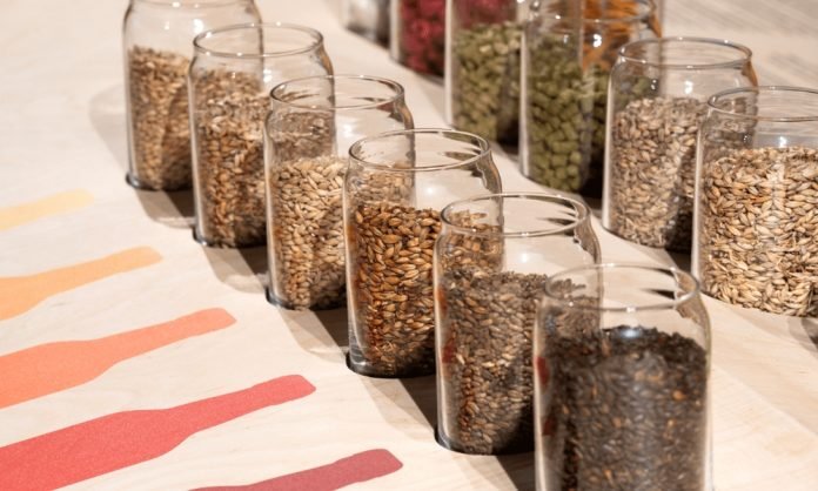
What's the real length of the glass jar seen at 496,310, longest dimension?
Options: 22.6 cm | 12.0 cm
12.0 cm
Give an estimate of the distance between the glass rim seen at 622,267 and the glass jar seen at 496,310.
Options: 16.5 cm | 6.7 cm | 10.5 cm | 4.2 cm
6.7 cm
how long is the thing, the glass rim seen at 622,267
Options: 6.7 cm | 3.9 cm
6.7 cm
